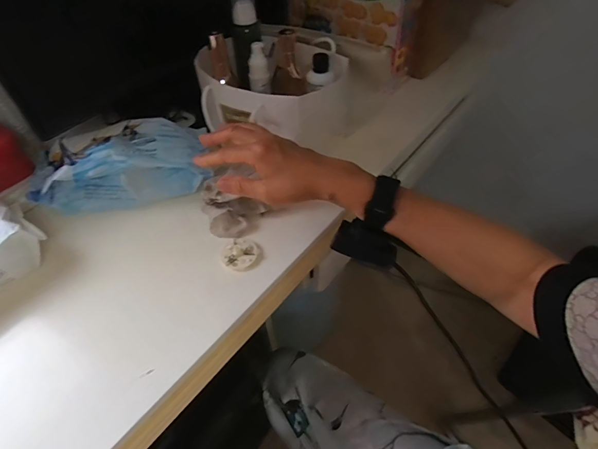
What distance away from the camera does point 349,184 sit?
35.6 cm

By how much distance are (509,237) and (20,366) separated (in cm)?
57.0

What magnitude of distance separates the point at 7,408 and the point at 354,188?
1.525ft

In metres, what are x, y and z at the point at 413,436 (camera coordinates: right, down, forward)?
(0.164, 0.304, 0.504)

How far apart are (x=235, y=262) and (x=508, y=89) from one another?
651 mm

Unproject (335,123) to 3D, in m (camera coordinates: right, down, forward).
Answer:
(0.057, -0.160, 0.556)

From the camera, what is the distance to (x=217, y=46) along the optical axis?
0.503 m

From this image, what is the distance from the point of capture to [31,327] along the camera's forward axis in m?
0.435

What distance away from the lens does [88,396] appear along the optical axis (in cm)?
45.5

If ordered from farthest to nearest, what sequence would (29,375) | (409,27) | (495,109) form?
(495,109), (409,27), (29,375)

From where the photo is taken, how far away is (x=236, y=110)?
47.5 cm

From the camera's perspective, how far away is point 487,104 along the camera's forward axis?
2.581 ft

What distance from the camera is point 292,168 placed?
0.353 metres

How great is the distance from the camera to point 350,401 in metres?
0.551

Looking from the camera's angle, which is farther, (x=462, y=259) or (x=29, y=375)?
(x=29, y=375)

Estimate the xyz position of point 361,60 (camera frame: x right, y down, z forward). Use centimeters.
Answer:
(9.6, -25.1, 53.8)

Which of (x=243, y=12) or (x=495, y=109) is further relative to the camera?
(x=495, y=109)

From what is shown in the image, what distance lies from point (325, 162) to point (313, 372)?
1.260 feet

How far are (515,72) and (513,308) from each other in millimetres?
485

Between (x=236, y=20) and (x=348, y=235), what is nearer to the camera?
(x=348, y=235)

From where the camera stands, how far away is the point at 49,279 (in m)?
0.444

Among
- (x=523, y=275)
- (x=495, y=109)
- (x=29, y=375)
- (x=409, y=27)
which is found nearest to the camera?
(x=523, y=275)
